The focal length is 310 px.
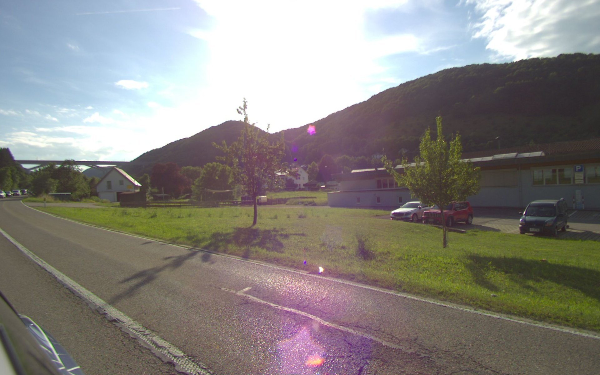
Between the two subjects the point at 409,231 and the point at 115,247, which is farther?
the point at 409,231

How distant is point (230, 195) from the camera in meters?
69.4

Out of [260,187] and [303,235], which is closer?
[303,235]

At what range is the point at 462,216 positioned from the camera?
69.9 feet

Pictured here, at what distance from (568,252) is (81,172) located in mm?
92626

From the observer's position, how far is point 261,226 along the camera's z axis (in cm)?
1656

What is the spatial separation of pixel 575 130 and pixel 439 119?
24.5 metres

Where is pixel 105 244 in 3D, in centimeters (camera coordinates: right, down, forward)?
(-530, 159, 872)

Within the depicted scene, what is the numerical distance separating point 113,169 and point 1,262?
8222cm

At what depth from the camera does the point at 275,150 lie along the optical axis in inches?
687

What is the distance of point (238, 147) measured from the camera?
18397mm

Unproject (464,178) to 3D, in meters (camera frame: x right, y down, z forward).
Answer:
(5.82, -0.26, 10.72)

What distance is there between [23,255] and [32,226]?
831cm

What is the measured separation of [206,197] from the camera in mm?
68655

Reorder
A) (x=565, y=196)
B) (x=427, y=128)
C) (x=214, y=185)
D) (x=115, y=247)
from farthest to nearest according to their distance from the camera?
(x=214, y=185) > (x=565, y=196) > (x=427, y=128) > (x=115, y=247)

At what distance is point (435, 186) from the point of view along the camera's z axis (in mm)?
10218

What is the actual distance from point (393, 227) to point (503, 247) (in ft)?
19.6

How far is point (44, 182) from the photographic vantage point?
2239 inches

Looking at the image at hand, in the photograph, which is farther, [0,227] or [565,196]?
[565,196]

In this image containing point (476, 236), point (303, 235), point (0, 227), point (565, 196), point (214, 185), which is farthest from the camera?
point (214, 185)

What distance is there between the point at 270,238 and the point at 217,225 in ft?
17.7

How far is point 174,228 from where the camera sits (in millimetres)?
14671

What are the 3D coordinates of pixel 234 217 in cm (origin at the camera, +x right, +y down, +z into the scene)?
(-498, 244, 2547)
